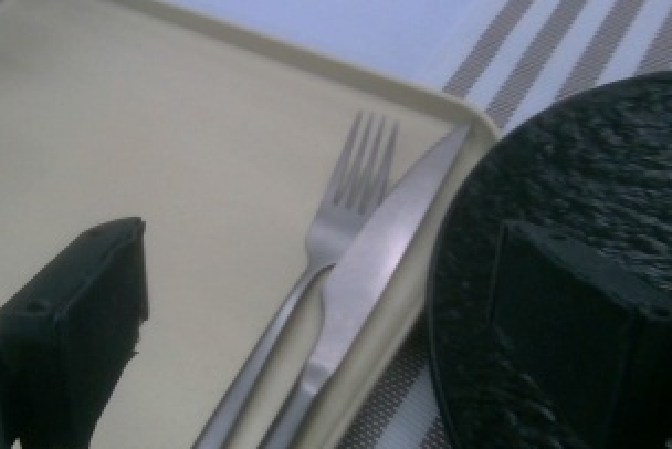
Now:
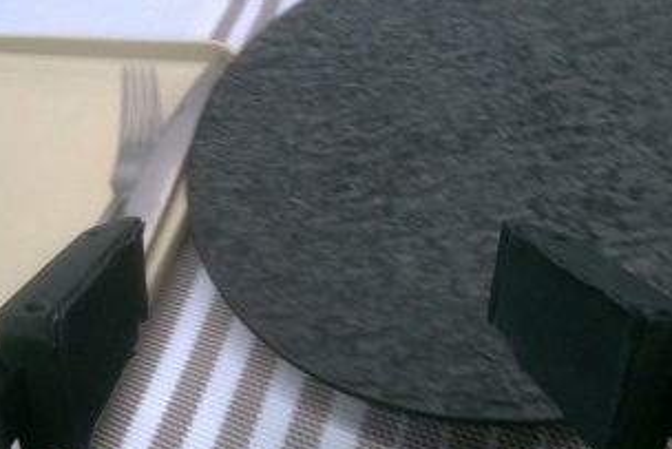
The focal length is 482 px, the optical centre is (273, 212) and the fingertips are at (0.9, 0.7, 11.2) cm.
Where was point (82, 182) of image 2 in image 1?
[272, 226]
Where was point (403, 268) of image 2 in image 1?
out of view
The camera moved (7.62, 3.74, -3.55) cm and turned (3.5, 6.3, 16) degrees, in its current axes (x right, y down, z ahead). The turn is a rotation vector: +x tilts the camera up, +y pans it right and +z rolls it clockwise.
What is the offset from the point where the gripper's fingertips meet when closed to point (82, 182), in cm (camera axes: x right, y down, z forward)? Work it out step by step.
In image 1: (272, 226)
Lens distortion: small
Corrected for the turn = (272, 226) rotated by (-3.5, -6.3, -16) degrees = (227, 263)
Disparity in x = 227 - 82 = 145 px
Pixels from centre = 227 - 273 = -46 px
Depth = (focal length * move right - pixels from centre * move ahead) / disparity = (482 * 7.62 - (-46) * (-3.55)) / 145 = (3672.84 - 163.3) / 145 = 3509.54 / 145 = 24.2 cm
Right of the camera = (x - centre x) * depth / focal length = (82 - 273) * 24.2 / 482 = -9.6 cm
Down from the camera = (y - centre y) * depth / focal length = (182 - 212) * 24.2 / 482 = -1.5 cm
Offset = (right, down, depth) - fingertips = (-9.6, -1.5, 24.2) - (0.9, 0.7, 11.2) = (-10.5, -2.2, 13.0) cm
Between the fingers? no
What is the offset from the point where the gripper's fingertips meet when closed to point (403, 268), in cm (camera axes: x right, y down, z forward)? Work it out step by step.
In image 1: out of view, so can't triangulate
Depth by eye ~ 16.3 cm
Right of the camera = (x - centre x) * depth / focal length = (403 - 273) * 16.3 / 482 = 4.4 cm
Down from the camera = (y - centre y) * depth / focal length = (268 - 212) * 16.3 / 482 = 1.9 cm
Offset = (right, down, depth) - fingertips = (4.4, 1.9, 16.3) - (0.9, 0.7, 11.2) = (3.5, 1.2, 5.1) cm
Between the fingers? no
